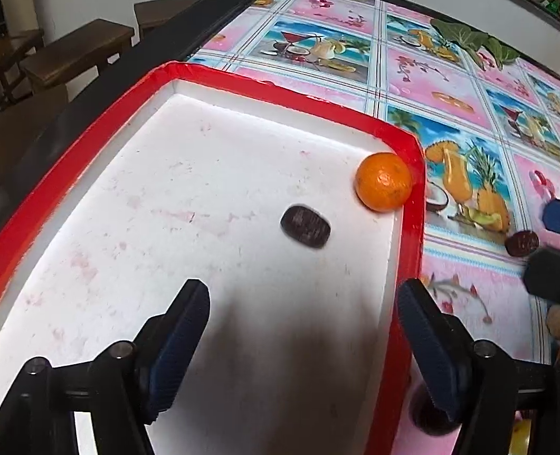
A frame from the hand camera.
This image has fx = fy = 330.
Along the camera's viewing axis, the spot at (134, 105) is 20.5 centimeters out.
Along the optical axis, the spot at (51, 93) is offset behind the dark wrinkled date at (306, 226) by 47.3 centimeters.
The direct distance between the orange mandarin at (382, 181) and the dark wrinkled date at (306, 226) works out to 5.3 centimeters.
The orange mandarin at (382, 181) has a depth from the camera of 18.0 centimeters.
